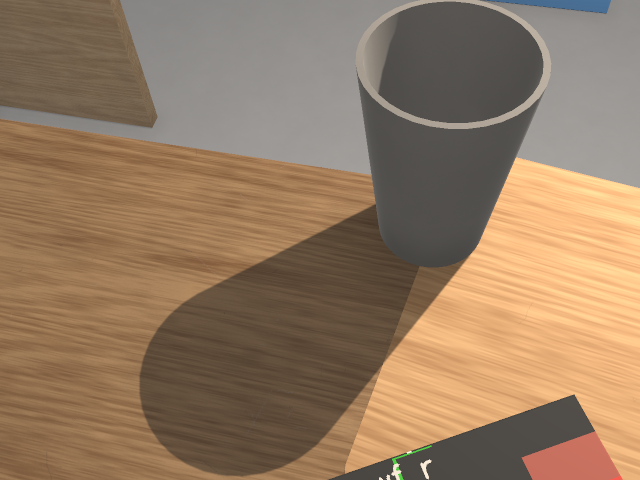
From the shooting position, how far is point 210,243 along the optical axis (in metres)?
0.389

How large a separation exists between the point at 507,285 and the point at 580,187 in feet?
0.256

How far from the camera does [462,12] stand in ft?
1.044

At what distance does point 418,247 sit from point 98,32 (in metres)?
1.214

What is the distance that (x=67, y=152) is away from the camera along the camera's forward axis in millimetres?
431

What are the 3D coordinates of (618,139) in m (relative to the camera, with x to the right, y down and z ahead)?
(0.624, -0.210, 1.523)

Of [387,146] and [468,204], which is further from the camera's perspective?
[468,204]

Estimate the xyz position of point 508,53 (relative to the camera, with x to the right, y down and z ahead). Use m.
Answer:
(0.082, -0.081, 0.318)

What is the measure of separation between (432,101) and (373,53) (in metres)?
0.055

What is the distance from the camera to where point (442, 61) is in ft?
1.111

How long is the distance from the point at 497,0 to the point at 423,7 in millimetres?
1599

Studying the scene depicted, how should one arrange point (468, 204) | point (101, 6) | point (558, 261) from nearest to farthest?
1. point (468, 204)
2. point (558, 261)
3. point (101, 6)

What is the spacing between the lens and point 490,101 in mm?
342

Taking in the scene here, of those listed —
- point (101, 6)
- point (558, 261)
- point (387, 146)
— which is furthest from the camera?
point (101, 6)

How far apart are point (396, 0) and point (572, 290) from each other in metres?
1.585

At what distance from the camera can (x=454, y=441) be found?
27.9 cm

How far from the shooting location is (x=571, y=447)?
10.86 inches

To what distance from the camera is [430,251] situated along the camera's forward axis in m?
0.358

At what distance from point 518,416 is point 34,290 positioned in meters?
0.247

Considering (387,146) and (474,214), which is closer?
(387,146)

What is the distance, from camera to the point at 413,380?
33.8 cm

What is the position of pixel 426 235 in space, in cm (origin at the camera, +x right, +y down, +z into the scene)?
(5.1, -0.2, 34.5)
